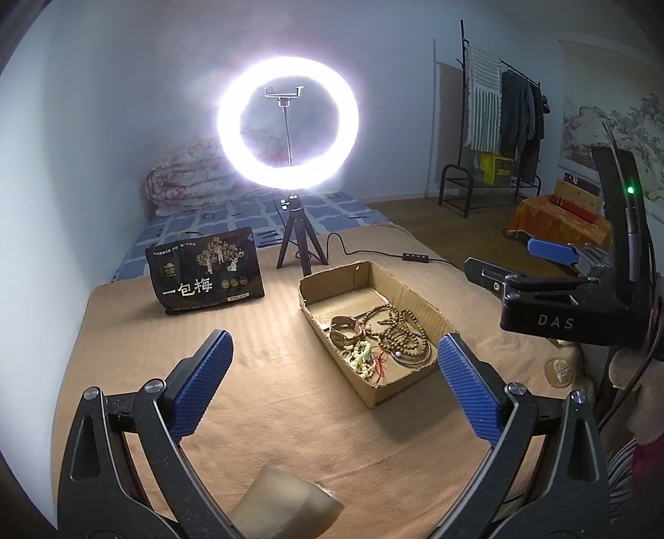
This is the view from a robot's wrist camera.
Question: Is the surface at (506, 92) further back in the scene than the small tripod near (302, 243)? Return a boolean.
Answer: true

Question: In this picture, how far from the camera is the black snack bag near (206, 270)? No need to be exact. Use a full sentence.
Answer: From the lens, the black snack bag near (206, 270) is about 47 cm away.

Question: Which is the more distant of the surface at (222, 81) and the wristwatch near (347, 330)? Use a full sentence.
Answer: Between the surface at (222, 81) and the wristwatch near (347, 330), the object deeper in the scene is the surface at (222, 81).

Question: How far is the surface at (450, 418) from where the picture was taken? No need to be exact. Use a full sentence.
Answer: In camera coordinates, the surface at (450, 418) has a depth of 28 cm.

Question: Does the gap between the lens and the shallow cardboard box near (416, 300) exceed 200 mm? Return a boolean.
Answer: true

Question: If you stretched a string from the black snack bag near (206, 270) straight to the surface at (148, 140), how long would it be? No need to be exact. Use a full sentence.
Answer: The 3D distance between the black snack bag near (206, 270) and the surface at (148, 140) comes to 118 cm.

